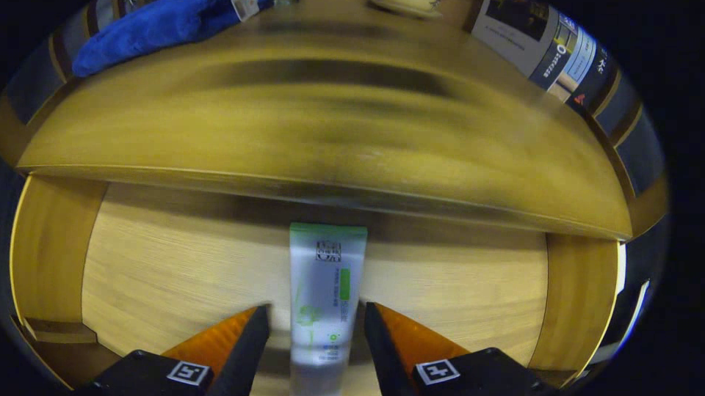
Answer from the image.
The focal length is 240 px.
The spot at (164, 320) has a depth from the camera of 0.107 m.
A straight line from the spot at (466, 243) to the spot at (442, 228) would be 0.026 m long.
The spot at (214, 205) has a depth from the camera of 0.145 m.
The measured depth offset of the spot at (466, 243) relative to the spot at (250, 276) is 0.032 m.
